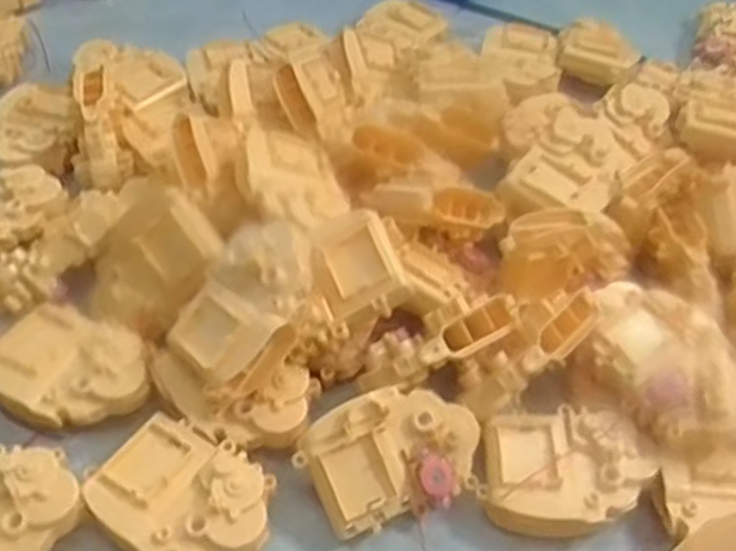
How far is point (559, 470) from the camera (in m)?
0.450
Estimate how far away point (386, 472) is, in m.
0.439
